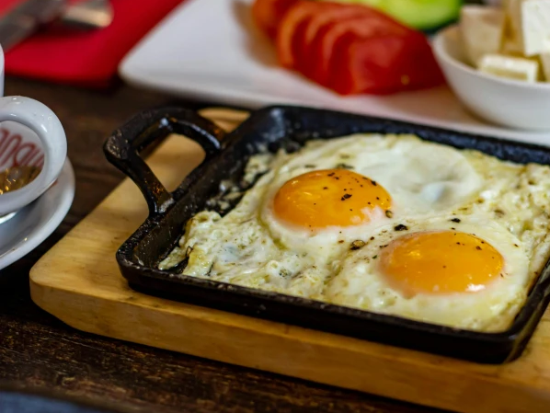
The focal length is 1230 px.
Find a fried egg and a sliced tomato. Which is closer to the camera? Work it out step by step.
Fried egg: at (387, 230), depth ≈ 46.3 cm
Sliced tomato: at (385, 65), depth ≈ 61.3 cm
Comparison: 46.3 < 61.3
Answer: fried egg
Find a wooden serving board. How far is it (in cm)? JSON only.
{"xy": [302, 349], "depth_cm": 42.0}
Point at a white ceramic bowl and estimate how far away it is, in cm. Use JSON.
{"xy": [519, 92], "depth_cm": 56.4}
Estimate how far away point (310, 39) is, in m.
0.631
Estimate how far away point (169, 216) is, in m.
0.461
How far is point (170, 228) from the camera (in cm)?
46.2
